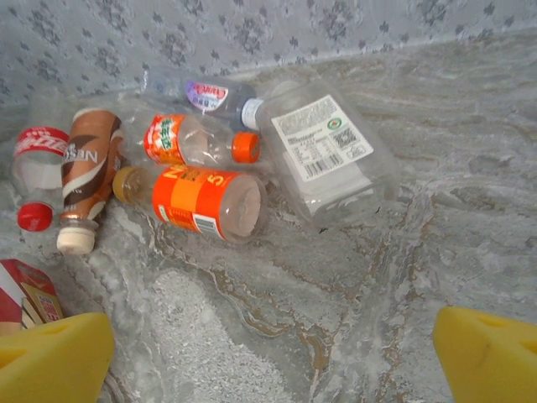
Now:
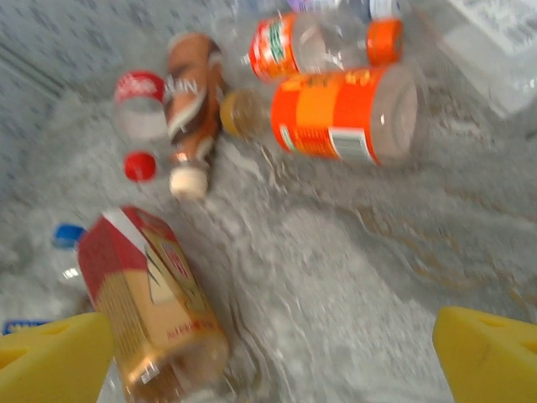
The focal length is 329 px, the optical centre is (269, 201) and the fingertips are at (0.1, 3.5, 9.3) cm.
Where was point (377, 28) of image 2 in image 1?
[240, 138]
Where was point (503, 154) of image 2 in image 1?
[310, 240]
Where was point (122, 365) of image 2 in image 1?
out of view
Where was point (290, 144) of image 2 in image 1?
[166, 219]
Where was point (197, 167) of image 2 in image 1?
[86, 226]
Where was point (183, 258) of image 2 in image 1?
[59, 308]
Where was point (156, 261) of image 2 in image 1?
[31, 312]
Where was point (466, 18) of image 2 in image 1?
[286, 149]
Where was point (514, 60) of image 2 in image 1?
[307, 184]
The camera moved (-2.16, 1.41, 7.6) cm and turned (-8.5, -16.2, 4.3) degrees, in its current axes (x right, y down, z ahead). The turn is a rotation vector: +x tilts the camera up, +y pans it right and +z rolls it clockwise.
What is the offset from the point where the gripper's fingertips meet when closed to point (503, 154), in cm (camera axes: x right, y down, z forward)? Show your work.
In image 1: (310, 240)
Lens distortion: small
With the camera's turn undone = (310, 240) rotated by (8.5, 16.2, -4.3) degrees = (411, 185)
Shift in x = 411 - 503 = -92 px
Pixels from centre = 411 - 269 = 142 px
Depth = (focal length * move right - pixels from centre * move ahead) / shift = (329 * (-2.16) - 142 * 7.6) / (-92) = (-710.64 - 1079.2) / (-92) = -1789.84 / (-92) = 19.5 cm
Right of the camera ~ 14.0 cm
Down from the camera ~ -2.9 cm
Offset = (right, down, depth) - fingertips = (14.0, -2.9, 19.5) - (0.1, 3.5, 9.3) = (13.9, -6.4, 10.2) cm
Between the fingers? no
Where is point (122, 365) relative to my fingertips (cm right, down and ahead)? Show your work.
In image 1: out of view, so can't triangulate
Estimated depth ~ 18.3 cm
Right of the camera = (x - centre x) * depth / focal length = (122 - 269) * 18.3 / 329 = -8.2 cm
Down from the camera = (y - centre y) * depth / focal length = (365 - 201) * 18.3 / 329 = 9.1 cm
Offset = (right, down, depth) - fingertips = (-8.2, 9.1, 18.3) - (0.1, 3.5, 9.3) = (-8.3, 5.6, 9.0) cm
Between the fingers? no
